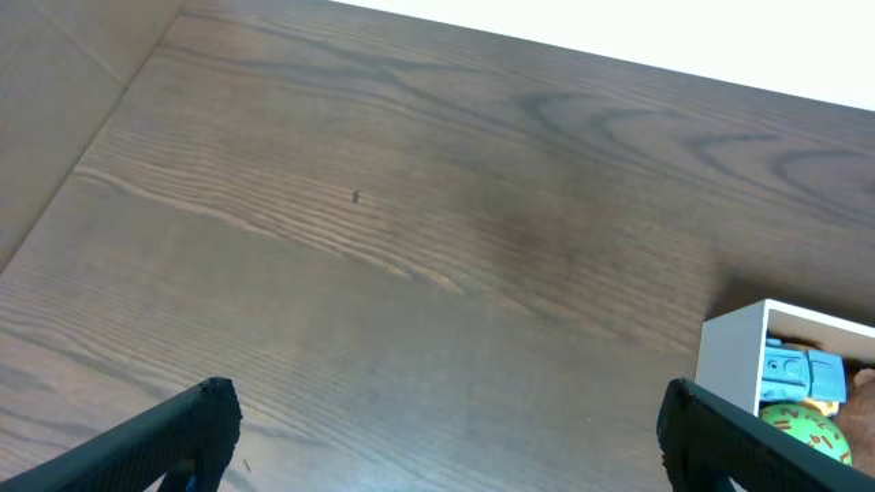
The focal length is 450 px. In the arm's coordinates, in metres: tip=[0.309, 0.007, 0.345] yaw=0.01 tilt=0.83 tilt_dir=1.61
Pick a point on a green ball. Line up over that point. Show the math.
Green ball: pixel (800, 421)
Going straight down, the gripper lands at: (449, 415)
Gap right in the image ~ 0.273 m
Gap up in the image ~ -0.003 m
Image right, in the arm's axes = (cos(yaw), sin(yaw)) = (cos(0.01), sin(0.01)) = (1.000, 0.010)
Image up, in the arm's axes = (-sin(yaw), cos(yaw)) = (-0.010, 1.000)
Move = gap right * image right + gap up * image up = 0.273 * (1.000, 0.010) + (-0.003) * (-0.010, 1.000) = (0.273, 0.000) m
New position = tip + move = (0.309, 0.007) + (0.273, 0.000) = (0.582, 0.007) m
Length of the move = sqrt(0.273**2 + 0.000**2) = 0.273 m
Lined up to begin with (within 0.02 m)? 0.273 >= 0.02, so no
